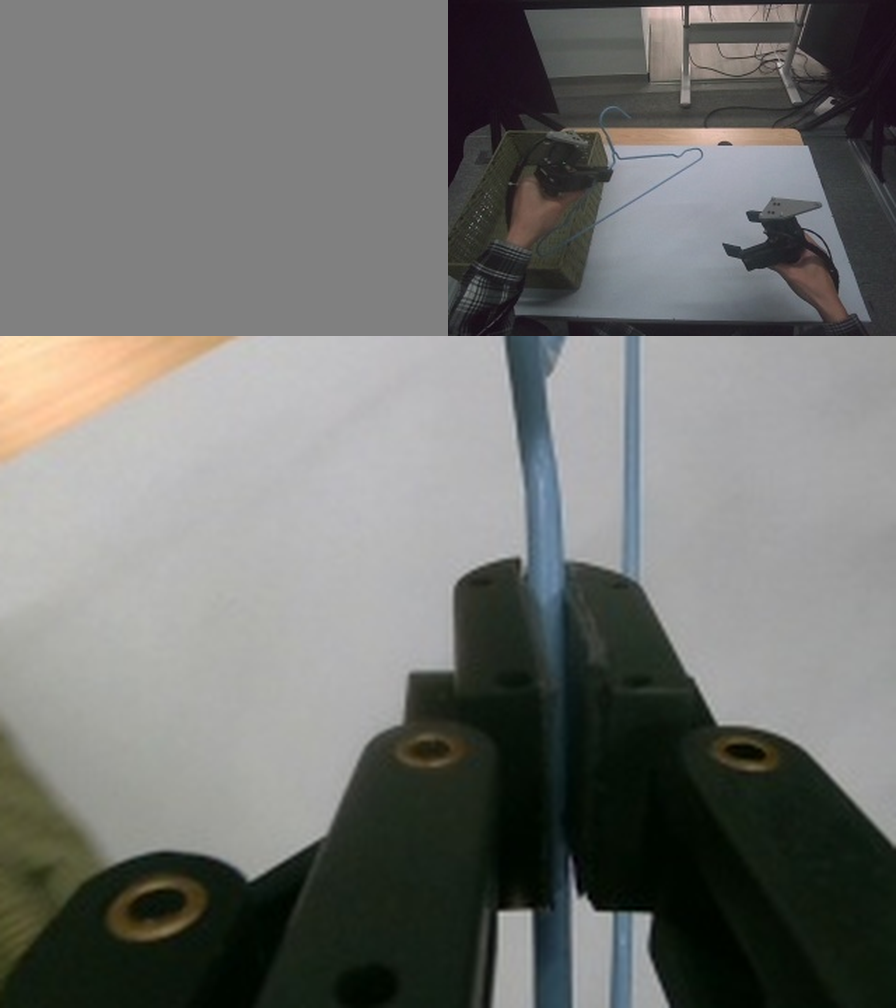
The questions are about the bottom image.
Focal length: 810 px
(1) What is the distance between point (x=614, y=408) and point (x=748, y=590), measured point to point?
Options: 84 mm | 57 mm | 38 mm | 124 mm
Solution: 124 mm
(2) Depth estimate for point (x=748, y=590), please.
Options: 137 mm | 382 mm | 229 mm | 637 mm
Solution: 382 mm
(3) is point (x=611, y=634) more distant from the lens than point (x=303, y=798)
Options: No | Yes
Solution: No
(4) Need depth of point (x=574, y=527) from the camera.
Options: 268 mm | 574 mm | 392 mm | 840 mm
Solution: 392 mm
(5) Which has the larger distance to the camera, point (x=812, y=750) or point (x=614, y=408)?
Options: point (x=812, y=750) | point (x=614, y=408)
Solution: point (x=614, y=408)
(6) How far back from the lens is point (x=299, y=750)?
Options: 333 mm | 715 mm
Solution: 333 mm
